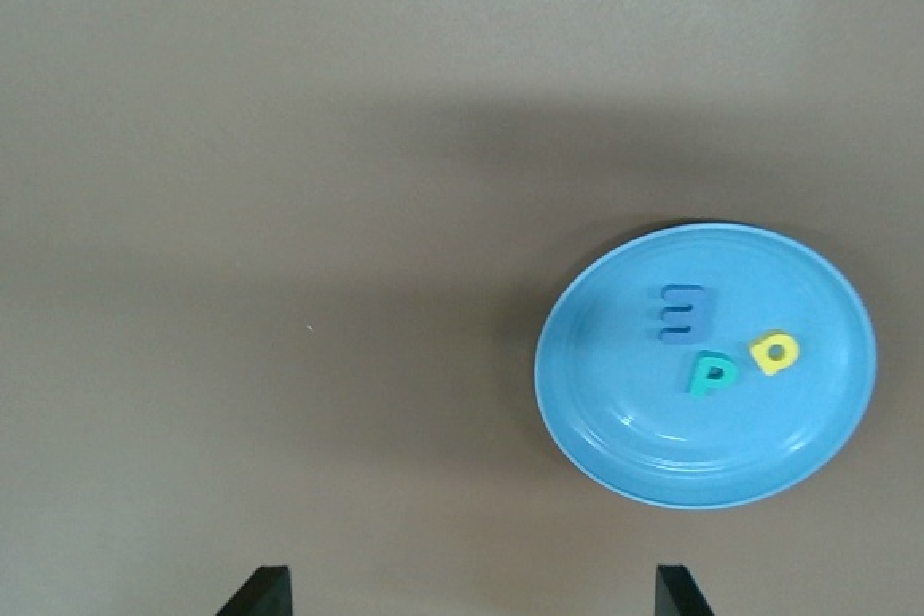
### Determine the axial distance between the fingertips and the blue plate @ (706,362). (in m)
Something like 0.215 m.

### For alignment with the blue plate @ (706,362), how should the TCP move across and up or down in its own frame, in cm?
It's 12.7 cm right and 3.4 cm up in the gripper's frame.

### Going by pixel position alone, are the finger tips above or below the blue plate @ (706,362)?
In the camera image, the finger tips are below the blue plate @ (706,362).

